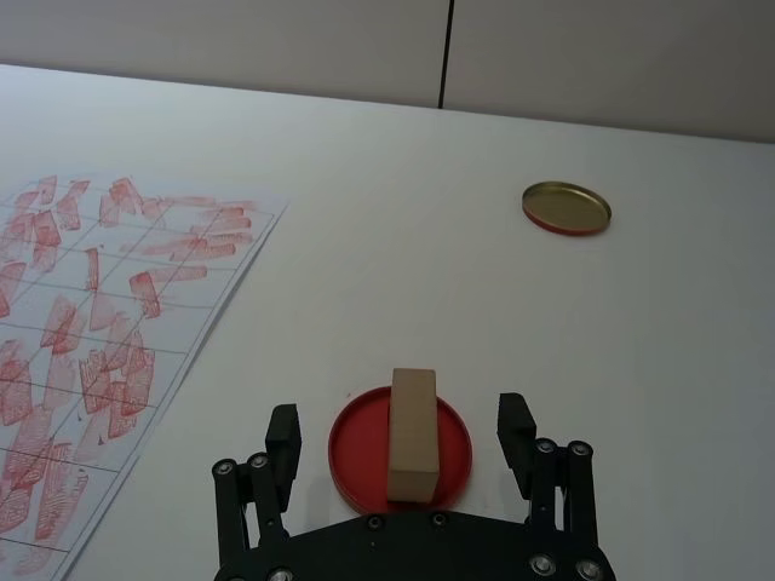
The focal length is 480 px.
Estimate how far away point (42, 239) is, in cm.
31.2
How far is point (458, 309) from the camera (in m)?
0.28
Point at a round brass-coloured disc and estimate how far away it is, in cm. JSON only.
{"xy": [566, 208], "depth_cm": 35.4}
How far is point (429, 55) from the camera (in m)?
0.45
